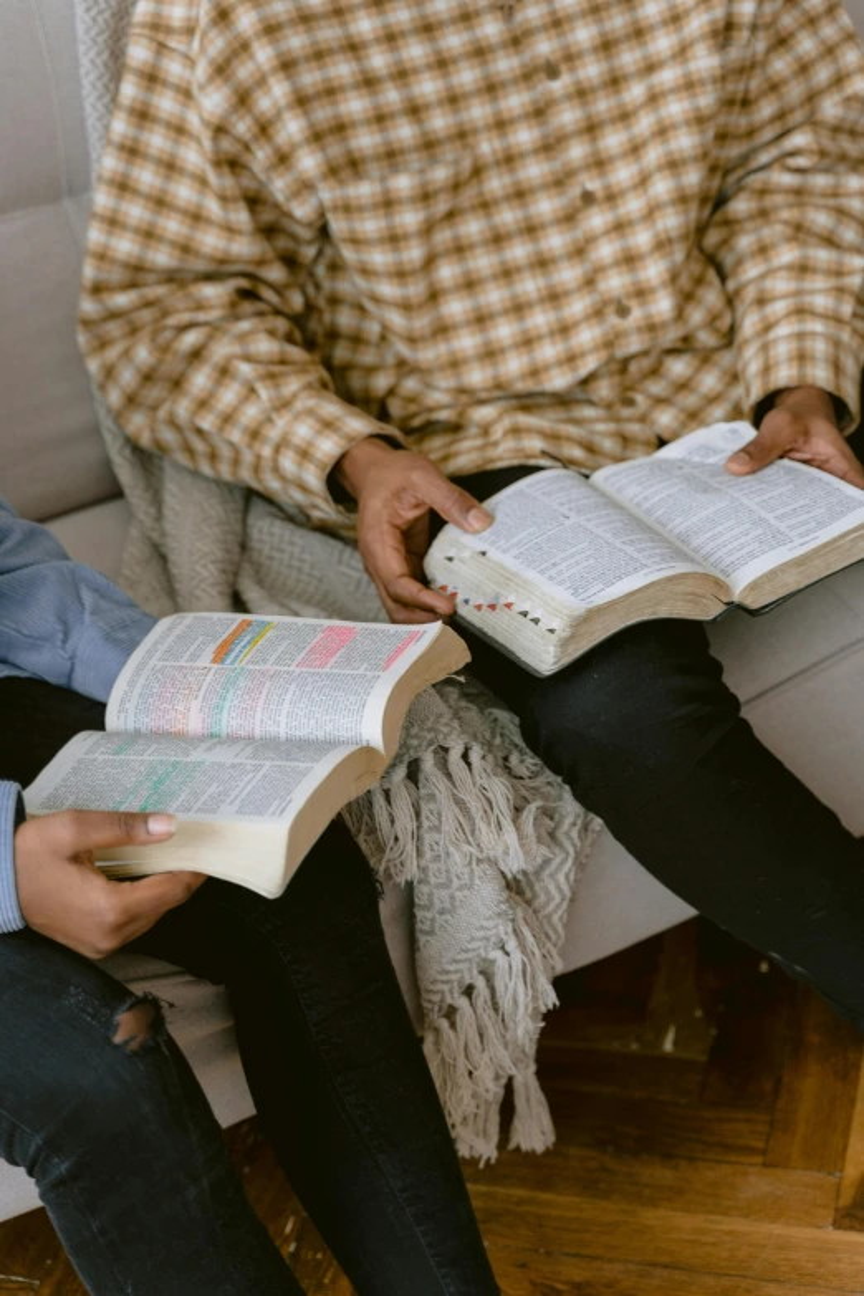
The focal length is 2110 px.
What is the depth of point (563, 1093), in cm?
158.1
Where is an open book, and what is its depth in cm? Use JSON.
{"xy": [247, 739], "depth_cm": 127.8}
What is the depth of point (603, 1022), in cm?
165.0
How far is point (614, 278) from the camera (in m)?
1.614
